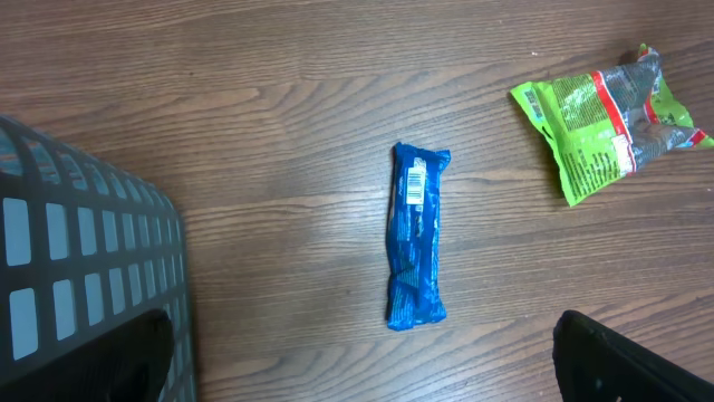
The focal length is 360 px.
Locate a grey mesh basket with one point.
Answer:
[77, 246]

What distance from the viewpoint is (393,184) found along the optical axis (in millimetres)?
394

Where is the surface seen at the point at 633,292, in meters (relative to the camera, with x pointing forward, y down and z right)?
(0.402, 0.101, 0.308)

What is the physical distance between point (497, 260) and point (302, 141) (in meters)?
0.25

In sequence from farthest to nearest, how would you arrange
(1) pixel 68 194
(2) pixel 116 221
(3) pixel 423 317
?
(3) pixel 423 317, (2) pixel 116 221, (1) pixel 68 194

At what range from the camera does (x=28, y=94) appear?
37.9 cm

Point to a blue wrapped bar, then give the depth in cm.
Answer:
[416,237], 36.6 cm

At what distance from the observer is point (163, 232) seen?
0.31m

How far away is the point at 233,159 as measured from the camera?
387mm

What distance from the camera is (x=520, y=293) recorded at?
0.40 meters

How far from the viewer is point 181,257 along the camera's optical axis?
0.35 meters

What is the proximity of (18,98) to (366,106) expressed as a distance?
1.206 ft

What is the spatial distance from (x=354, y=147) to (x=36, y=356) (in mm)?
304

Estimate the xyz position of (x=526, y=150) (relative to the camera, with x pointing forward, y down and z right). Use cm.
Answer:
(40.5, -5.8, 18.8)

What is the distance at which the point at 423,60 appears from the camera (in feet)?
1.33

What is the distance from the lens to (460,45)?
409mm

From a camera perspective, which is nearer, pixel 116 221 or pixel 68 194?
pixel 68 194

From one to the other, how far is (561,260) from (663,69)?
257 millimetres

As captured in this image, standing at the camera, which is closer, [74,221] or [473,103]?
[74,221]
